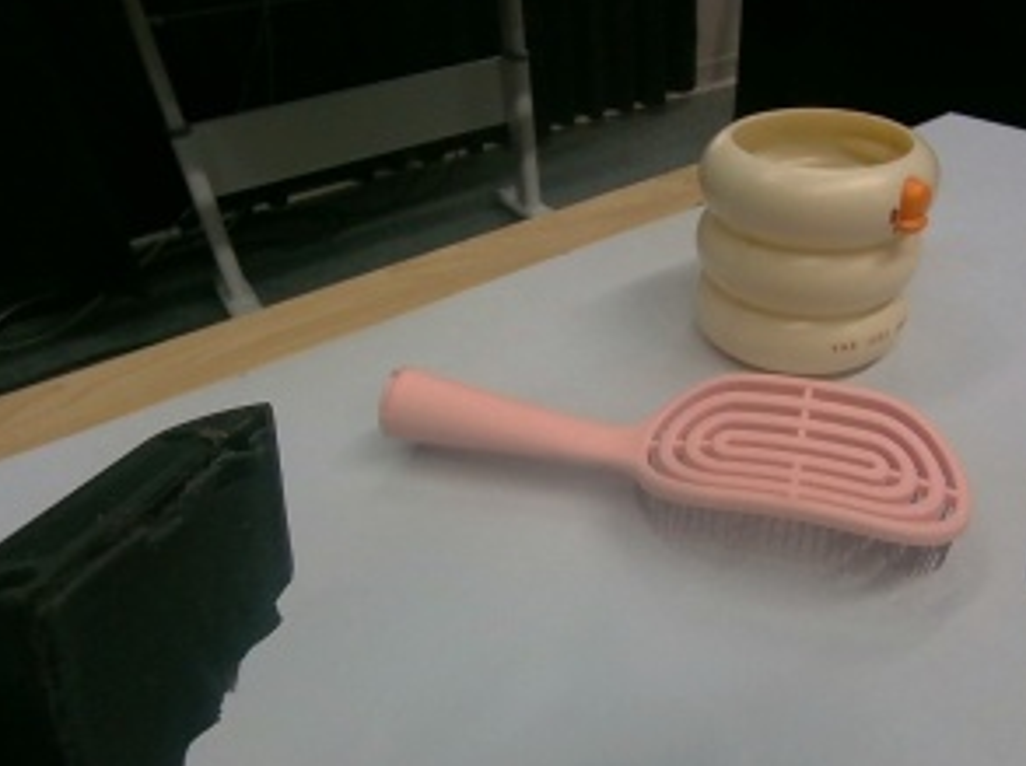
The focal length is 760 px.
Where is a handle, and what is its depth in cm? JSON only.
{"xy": [435, 410], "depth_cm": 30.5}
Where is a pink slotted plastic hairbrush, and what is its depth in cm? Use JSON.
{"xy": [786, 449], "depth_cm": 27.4}
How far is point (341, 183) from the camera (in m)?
2.14
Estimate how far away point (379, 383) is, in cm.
37.2
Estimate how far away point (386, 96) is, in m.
1.66
